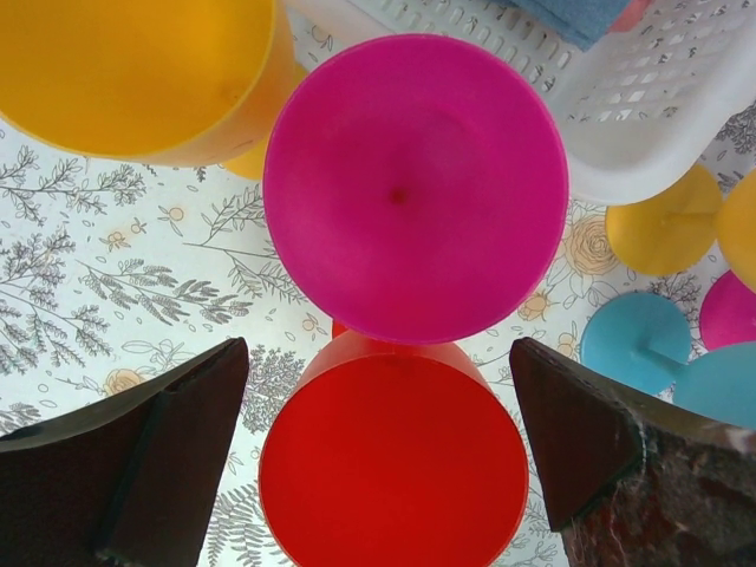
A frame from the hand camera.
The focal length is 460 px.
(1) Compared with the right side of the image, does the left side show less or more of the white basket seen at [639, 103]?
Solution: Less.
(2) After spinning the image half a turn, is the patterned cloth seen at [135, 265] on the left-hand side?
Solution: No.
